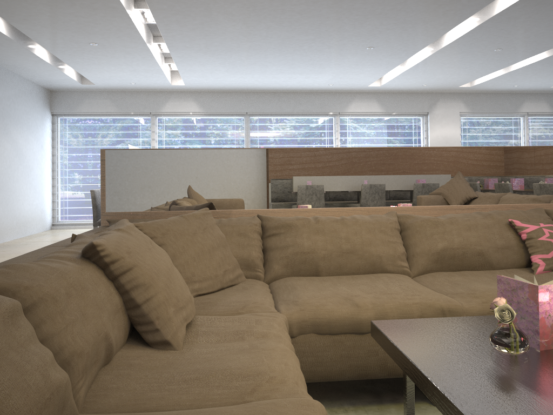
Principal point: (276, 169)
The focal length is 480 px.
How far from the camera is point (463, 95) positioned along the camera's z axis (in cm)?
941

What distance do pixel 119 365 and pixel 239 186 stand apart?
1411 mm

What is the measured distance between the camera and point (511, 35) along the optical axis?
5643 mm

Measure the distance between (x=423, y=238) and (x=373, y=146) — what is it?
7270 mm

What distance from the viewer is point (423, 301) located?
1.73 metres

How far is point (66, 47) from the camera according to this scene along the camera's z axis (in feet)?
19.3

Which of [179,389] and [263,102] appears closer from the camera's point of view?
[179,389]

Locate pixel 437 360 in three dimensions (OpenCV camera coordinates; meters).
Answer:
(0.38, 0.45, 1.12)

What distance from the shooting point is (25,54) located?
6189 millimetres

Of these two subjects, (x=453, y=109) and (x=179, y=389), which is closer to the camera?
(x=179, y=389)

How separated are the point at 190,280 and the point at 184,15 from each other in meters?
3.63

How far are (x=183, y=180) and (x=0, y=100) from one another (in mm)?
5552

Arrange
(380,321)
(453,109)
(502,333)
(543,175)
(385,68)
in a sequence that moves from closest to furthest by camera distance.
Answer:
(502,333), (380,321), (543,175), (385,68), (453,109)

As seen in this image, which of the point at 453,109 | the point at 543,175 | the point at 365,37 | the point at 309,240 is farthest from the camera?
the point at 453,109

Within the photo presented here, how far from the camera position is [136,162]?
2.45 meters

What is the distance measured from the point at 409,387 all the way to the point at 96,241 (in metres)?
0.95

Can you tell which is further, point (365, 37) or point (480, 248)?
point (365, 37)

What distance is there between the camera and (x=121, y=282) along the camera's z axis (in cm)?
127

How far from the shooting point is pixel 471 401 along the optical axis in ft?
2.99

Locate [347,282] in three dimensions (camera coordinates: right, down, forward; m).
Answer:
(0.30, 0.48, 2.04)

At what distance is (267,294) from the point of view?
75.1 inches

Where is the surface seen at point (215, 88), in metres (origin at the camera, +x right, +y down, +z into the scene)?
(-1.10, -1.47, 8.66)

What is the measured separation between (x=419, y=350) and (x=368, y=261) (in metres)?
1.00
